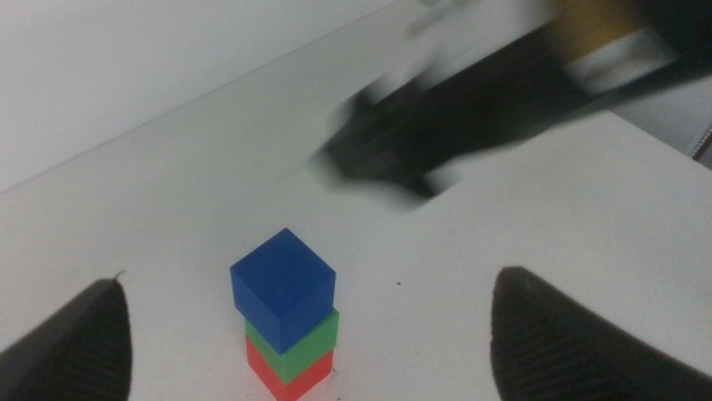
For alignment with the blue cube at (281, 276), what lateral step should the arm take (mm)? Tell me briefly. Maybe 10 mm to the left.
